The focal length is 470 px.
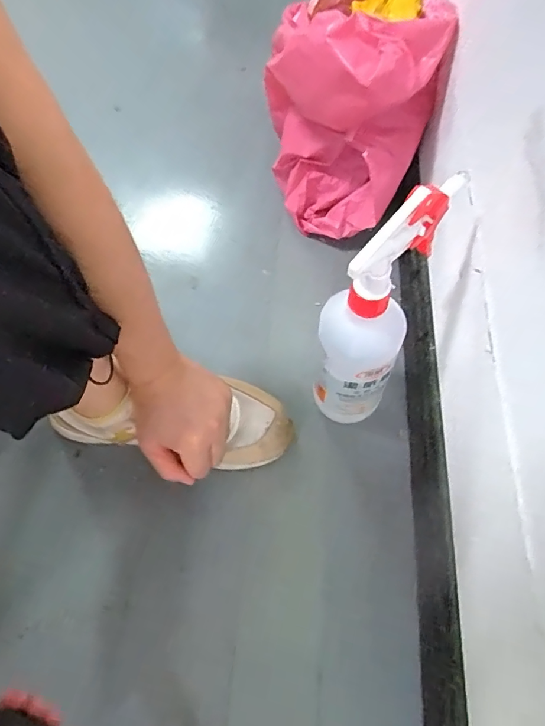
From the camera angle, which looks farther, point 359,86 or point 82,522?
point 82,522

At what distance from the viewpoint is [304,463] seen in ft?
1.637

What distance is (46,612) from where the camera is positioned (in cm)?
43.9

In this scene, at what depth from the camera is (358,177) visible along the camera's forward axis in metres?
0.573

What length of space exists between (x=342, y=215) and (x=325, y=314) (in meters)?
0.246

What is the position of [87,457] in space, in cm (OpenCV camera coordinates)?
(-19.9, 10.2, 50.6)

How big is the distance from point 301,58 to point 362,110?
0.269 feet

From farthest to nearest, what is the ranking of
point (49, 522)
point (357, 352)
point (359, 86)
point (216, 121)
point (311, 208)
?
point (216, 121)
point (311, 208)
point (49, 522)
point (359, 86)
point (357, 352)

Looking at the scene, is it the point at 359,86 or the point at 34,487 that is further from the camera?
the point at 34,487

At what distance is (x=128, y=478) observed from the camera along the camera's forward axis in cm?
50.5

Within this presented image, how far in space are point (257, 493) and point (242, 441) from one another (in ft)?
0.245

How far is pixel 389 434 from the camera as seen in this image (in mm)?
496

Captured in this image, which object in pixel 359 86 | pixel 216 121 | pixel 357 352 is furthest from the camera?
pixel 216 121

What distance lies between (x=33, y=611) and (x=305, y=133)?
592 mm

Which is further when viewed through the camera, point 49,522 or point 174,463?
point 49,522

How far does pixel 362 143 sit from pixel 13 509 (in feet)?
1.736

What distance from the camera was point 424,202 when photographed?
0.991 feet

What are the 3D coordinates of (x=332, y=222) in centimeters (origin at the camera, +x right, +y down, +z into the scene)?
(7.7, -17.9, 60.0)

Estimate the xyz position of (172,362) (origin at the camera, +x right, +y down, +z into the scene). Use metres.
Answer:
(-0.085, 0.000, 0.400)

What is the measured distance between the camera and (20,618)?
1.437ft

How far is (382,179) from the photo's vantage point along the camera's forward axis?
20.80 inches

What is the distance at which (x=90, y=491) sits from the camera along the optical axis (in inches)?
19.36

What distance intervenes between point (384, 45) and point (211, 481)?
454 millimetres
